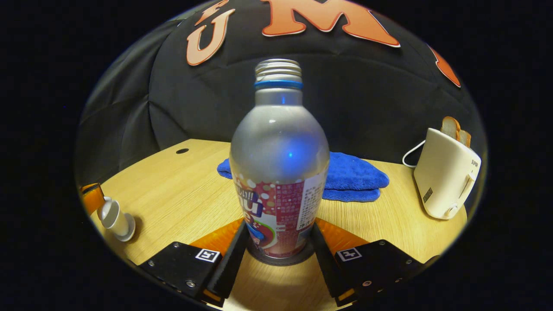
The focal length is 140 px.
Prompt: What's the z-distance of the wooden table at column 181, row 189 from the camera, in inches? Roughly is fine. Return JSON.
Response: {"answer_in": 11}

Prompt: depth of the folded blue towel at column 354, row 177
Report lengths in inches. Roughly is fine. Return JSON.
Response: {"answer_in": 10}

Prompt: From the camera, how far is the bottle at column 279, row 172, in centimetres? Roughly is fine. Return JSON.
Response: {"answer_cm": 6}

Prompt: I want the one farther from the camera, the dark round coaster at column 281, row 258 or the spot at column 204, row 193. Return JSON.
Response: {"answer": "spot at column 204, row 193"}

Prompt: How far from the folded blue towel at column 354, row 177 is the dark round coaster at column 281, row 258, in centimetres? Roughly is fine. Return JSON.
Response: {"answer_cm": 21}

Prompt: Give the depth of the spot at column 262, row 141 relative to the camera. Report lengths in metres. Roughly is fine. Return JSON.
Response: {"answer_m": 0.07}

